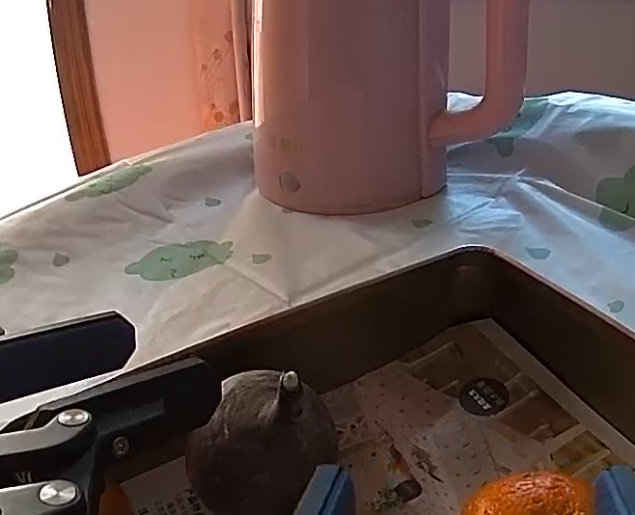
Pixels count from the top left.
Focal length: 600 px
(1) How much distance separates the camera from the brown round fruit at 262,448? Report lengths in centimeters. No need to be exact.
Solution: 16 centimeters
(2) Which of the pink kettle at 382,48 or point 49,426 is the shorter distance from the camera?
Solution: point 49,426
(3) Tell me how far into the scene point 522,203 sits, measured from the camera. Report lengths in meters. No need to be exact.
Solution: 0.34 meters
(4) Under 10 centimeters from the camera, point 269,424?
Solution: no
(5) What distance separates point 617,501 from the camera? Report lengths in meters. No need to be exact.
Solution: 0.09 meters
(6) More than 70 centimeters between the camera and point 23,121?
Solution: yes
